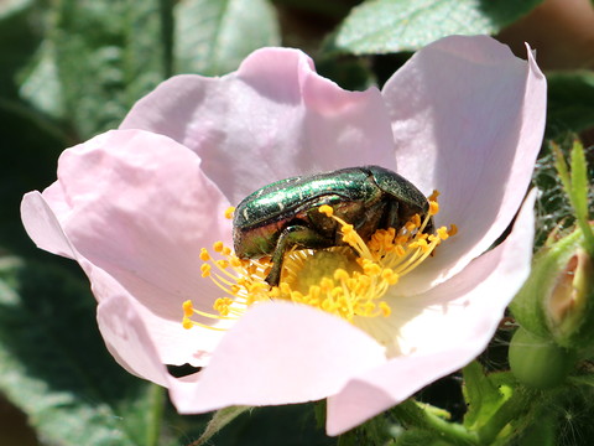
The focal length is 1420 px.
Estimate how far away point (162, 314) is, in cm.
12.6
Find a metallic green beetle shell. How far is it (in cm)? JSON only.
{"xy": [312, 228], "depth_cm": 12.4}
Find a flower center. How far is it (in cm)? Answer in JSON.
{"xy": [322, 273], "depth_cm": 12.6}
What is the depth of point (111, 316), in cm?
10.9
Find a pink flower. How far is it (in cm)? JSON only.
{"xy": [277, 138], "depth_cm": 13.2}
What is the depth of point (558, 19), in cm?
19.2
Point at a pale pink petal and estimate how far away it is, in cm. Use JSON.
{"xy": [267, 123], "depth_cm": 13.2}
